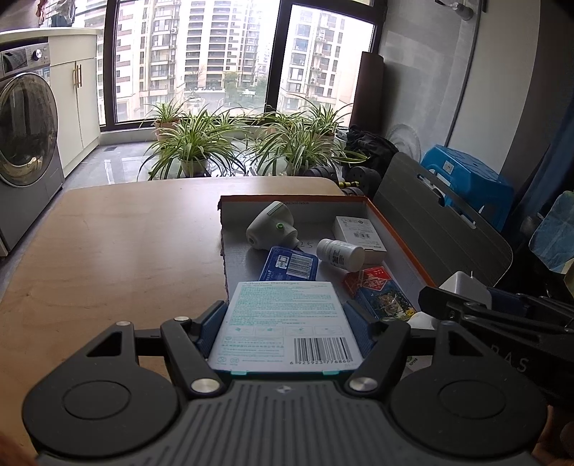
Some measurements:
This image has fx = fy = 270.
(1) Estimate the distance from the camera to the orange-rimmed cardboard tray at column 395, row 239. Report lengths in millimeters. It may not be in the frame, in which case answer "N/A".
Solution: 348 millimeters.
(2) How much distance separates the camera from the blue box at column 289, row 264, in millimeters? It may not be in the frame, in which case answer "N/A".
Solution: 294 millimeters.
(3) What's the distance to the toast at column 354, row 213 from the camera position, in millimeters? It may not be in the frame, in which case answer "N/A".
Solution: N/A
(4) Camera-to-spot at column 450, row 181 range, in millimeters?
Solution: 699 millimeters.
